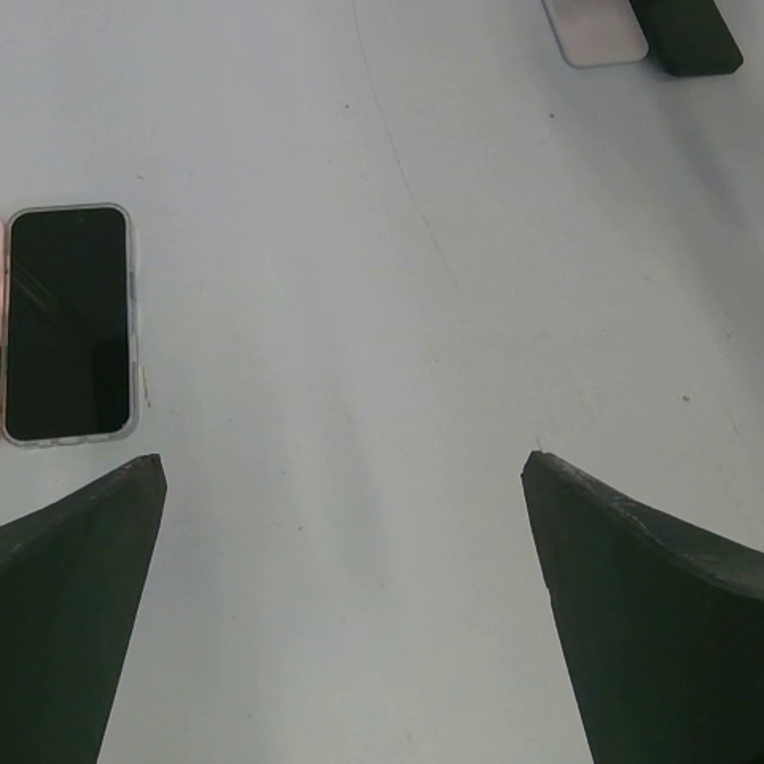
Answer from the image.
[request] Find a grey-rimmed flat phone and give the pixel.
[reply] (x=69, y=323)
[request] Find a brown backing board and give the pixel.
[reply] The camera can't see the brown backing board from here.
